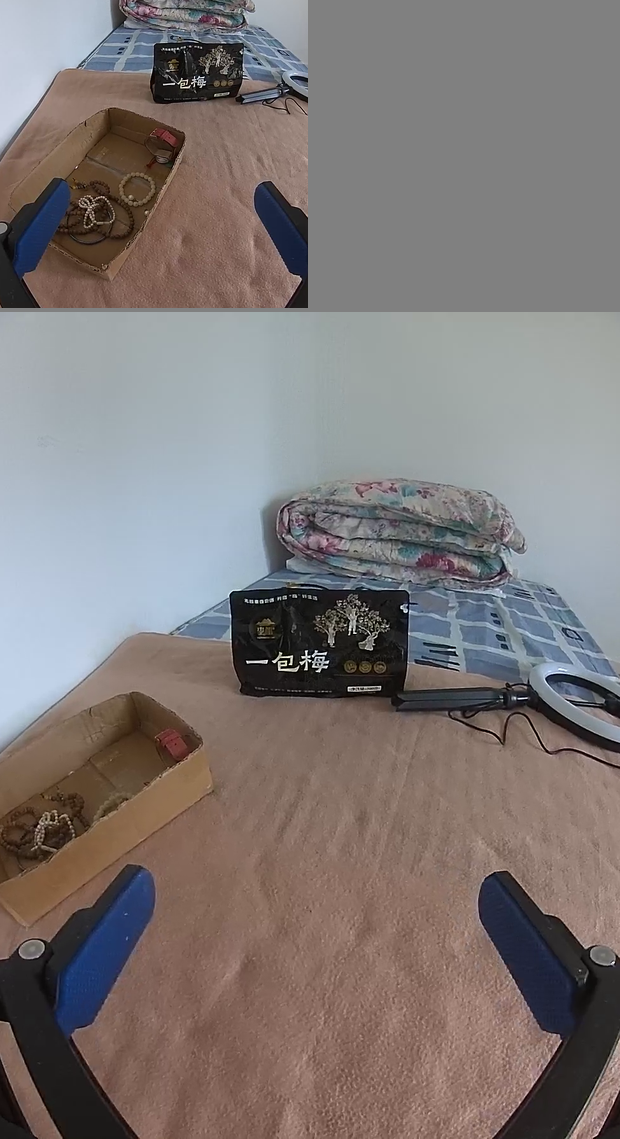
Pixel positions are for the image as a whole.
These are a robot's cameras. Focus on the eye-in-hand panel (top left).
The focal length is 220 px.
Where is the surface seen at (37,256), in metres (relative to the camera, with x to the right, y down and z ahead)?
(-0.048, 0.045, 0.078)

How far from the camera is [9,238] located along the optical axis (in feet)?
0.223

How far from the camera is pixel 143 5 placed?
978mm

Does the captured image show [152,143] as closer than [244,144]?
Yes

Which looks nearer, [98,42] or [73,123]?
[73,123]

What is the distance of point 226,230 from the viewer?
12.17 inches

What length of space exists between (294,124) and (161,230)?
16.87 inches

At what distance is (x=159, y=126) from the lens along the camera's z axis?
38.7cm

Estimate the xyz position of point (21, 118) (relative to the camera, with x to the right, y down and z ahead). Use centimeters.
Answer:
(-31.7, -7.3, 46.7)

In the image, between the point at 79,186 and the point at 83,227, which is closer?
the point at 83,227

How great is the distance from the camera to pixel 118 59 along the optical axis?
762 millimetres

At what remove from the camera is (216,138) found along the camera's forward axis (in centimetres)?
45.2

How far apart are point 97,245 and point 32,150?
24.3 centimetres

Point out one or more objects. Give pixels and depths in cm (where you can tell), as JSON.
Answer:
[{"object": "knotted white bead string", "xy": [93, 210]}, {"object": "open cardboard box", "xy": [90, 132], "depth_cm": 39.7}, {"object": "black snack bag", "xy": [197, 72], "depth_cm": 50.7}, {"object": "pink blanket", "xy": [232, 180], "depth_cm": 37.7}, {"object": "dark bangle", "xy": [87, 240]}, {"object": "pale bead bracelet", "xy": [137, 189]}]

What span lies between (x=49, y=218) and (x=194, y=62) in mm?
491

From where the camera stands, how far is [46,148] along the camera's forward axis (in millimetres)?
413

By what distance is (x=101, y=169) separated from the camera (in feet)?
1.244

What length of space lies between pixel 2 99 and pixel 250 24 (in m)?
1.654
